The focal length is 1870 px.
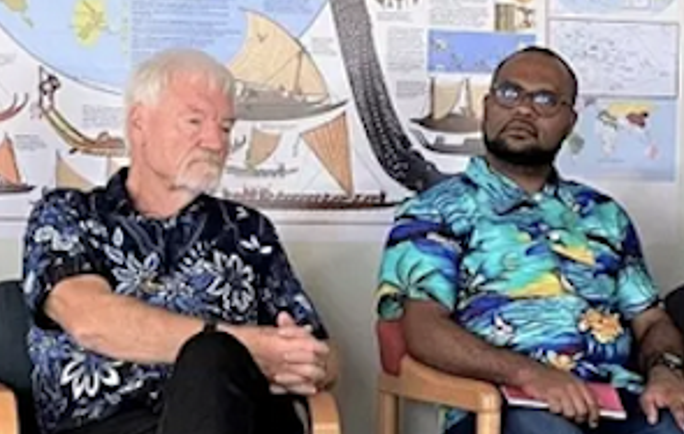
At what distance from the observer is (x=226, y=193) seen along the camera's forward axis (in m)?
3.89

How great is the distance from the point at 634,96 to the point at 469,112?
0.39m

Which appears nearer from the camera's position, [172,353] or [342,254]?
[172,353]

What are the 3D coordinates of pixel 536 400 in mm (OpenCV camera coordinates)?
(343, 322, 3326)

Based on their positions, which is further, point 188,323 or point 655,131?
point 655,131

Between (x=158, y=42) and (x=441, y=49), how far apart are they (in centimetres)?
62

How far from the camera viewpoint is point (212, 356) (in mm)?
3050

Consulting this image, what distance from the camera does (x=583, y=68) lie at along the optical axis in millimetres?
4099

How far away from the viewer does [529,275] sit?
141 inches

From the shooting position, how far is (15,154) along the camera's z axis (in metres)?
3.73

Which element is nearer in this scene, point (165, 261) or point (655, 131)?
point (165, 261)

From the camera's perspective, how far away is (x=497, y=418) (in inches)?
126

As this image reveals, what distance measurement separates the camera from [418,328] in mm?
3465

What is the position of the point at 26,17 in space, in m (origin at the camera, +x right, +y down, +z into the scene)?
(-0.63, -0.40, 3.72)

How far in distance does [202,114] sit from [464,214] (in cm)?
57

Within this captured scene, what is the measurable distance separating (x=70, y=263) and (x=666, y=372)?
1121mm

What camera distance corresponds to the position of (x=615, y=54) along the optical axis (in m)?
4.12

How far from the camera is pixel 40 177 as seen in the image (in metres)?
3.75

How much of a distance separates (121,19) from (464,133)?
0.78 metres

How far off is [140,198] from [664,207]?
131cm

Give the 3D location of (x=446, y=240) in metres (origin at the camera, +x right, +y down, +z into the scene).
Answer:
(0.20, 0.04, 3.57)
